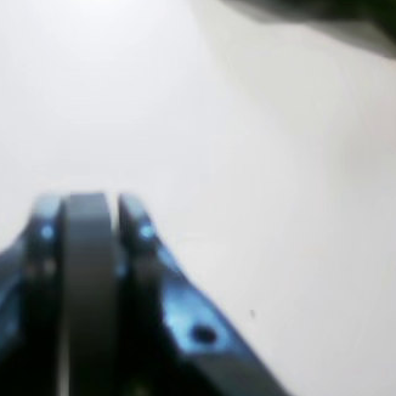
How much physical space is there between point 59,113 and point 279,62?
0.096m

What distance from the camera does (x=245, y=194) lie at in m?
0.259

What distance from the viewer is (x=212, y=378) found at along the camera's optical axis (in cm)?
7.6

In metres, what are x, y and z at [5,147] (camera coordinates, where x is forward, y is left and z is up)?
(0.251, 0.075, 0.020)

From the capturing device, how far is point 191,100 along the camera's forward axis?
0.277 metres

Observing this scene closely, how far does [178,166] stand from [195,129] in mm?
20

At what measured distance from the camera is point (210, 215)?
250mm

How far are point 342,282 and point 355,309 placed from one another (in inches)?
0.42

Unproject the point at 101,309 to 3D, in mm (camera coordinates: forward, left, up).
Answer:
(94, 14, -16)

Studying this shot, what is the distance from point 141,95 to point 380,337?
0.426 feet

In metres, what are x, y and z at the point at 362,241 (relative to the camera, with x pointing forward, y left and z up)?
(0.258, -0.059, -0.017)

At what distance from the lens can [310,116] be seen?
0.284 metres

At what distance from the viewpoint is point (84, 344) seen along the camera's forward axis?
93 millimetres

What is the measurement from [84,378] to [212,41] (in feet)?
0.734

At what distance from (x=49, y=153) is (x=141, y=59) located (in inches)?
2.41

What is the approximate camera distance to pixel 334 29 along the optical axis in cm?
31.2

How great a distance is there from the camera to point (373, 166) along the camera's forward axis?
27.6cm

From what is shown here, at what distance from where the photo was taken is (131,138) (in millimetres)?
263
